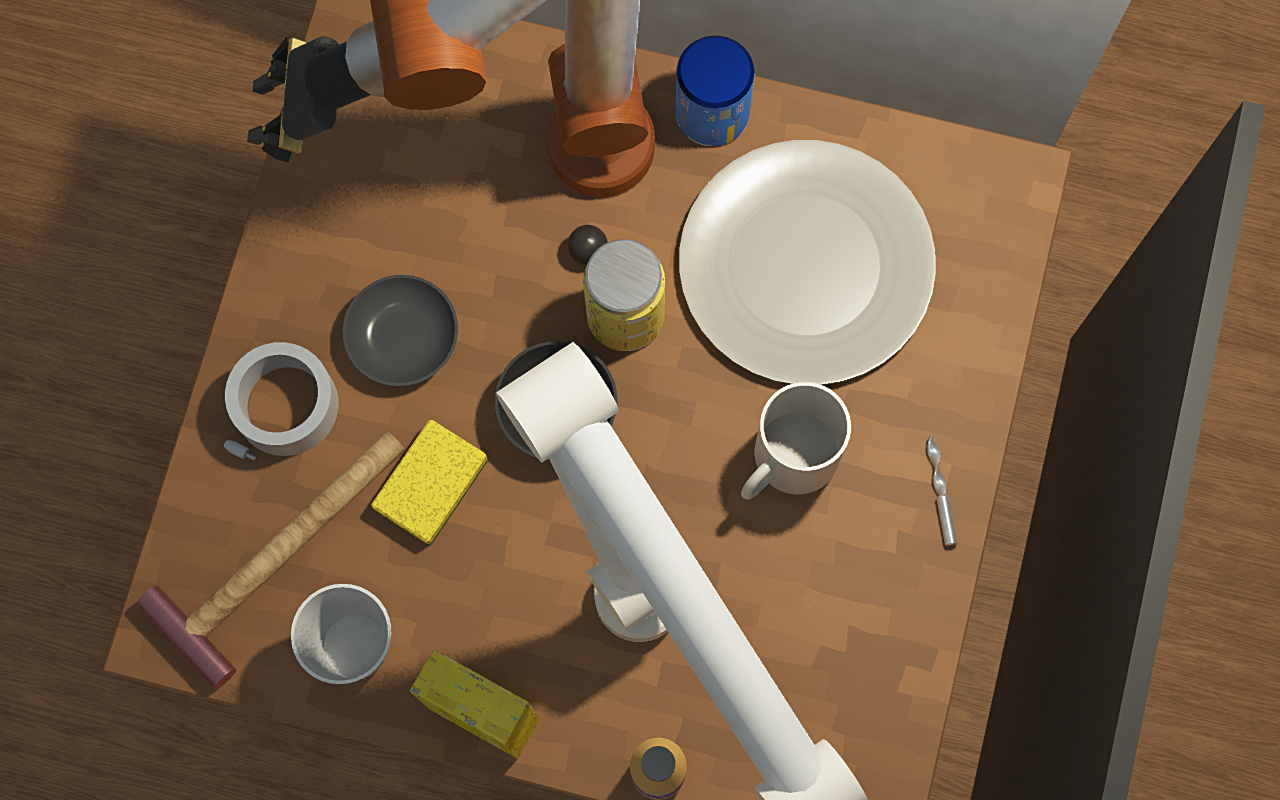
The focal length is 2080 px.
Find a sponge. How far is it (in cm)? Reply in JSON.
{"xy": [429, 482], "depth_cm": 196.8}
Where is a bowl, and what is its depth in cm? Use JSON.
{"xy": [400, 330], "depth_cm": 202.5}
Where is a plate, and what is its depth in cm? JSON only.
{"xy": [807, 262], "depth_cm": 203.9}
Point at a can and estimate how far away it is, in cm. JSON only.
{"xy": [714, 90], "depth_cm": 196.9}
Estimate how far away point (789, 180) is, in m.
2.054
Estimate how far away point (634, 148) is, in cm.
203.6
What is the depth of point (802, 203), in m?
2.053
